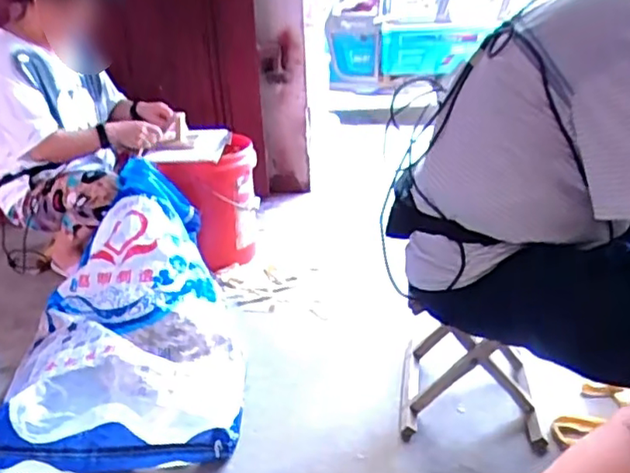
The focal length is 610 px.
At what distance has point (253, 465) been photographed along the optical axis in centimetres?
111.9

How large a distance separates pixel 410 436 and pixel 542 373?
0.353 m

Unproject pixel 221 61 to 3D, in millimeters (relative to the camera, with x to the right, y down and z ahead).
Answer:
(-352, -656, 2303)

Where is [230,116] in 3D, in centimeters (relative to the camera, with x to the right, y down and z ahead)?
(-32.9, -47.0, 239.2)

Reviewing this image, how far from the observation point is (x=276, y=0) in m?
2.142

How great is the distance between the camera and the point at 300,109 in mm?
2366

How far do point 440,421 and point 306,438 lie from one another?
10.73 inches

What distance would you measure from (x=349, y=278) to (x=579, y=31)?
3.324 ft

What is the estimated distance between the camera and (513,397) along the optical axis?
48.04 inches

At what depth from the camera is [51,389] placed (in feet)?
3.833

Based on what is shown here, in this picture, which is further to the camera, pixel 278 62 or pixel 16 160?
pixel 278 62

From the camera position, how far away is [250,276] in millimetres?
1766

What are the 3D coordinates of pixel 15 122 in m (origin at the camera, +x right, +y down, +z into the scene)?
(-0.811, -0.309, 1.648)

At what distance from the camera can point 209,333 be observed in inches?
56.06

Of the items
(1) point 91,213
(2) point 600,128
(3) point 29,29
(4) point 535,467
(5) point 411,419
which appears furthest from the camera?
(3) point 29,29

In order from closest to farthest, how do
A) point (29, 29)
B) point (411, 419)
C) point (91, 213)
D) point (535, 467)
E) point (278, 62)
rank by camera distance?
point (535, 467) → point (411, 419) → point (91, 213) → point (29, 29) → point (278, 62)

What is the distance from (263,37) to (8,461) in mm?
1550

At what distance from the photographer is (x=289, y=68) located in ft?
7.525

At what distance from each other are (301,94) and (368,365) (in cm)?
118.8

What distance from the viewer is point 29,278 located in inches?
72.62

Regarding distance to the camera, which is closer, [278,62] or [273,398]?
[273,398]

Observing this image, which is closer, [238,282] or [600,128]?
[600,128]

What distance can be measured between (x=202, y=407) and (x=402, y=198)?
540mm
